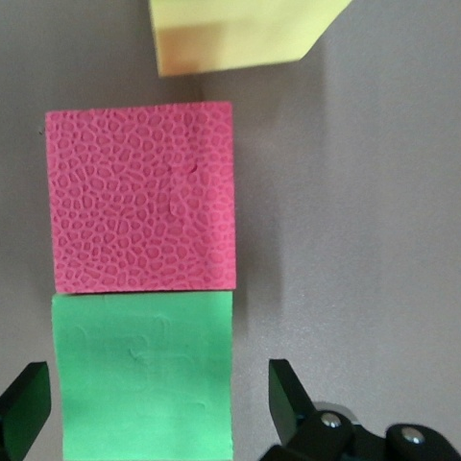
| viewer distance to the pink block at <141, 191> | 11.2 cm. |
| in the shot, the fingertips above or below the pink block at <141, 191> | Below. |
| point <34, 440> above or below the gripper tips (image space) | Below. |
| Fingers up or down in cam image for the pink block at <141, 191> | Up. |
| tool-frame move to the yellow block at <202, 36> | 1.8 cm to the right, 13.6 cm up, 0.9 cm back. |
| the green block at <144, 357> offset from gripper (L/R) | 0.2 cm to the left. |
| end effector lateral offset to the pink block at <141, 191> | 0.2 cm to the left. |
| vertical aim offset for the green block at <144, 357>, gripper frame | 2.5 cm up. |
